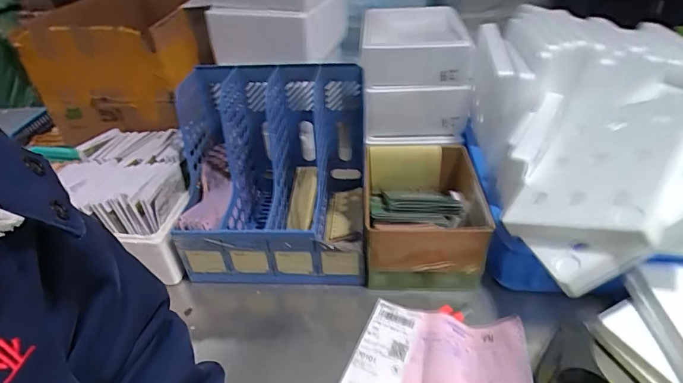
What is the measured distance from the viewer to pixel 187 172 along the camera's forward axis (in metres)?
0.725

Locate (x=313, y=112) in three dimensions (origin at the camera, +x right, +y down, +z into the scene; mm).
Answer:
(-57, -158, 797)

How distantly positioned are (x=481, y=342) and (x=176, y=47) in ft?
2.505

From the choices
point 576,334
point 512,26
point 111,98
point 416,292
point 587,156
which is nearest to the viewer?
point 576,334

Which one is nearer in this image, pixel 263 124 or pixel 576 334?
pixel 576 334

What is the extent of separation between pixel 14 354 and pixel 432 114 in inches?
32.60

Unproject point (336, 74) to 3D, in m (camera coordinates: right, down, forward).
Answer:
(-0.010, -0.223, 0.756)

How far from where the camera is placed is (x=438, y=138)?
94.3 cm

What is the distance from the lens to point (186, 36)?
825 mm

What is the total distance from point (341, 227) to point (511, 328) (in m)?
0.345

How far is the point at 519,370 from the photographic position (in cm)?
54.4

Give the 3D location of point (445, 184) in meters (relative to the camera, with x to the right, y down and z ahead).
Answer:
(0.214, -0.014, 0.822)

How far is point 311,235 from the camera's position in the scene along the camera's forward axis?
2.105ft

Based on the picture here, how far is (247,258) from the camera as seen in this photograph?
0.685 metres

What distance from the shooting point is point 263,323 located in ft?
2.191

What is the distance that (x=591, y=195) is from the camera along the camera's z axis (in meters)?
0.543

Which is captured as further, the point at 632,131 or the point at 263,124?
the point at 263,124

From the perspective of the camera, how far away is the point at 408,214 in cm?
65.9

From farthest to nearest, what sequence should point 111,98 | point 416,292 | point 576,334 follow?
point 111,98 > point 416,292 > point 576,334

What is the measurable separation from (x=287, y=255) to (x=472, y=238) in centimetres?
30.0

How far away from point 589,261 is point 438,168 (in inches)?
13.84

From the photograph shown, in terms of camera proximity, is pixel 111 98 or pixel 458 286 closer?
pixel 458 286

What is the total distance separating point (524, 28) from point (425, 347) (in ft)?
2.516
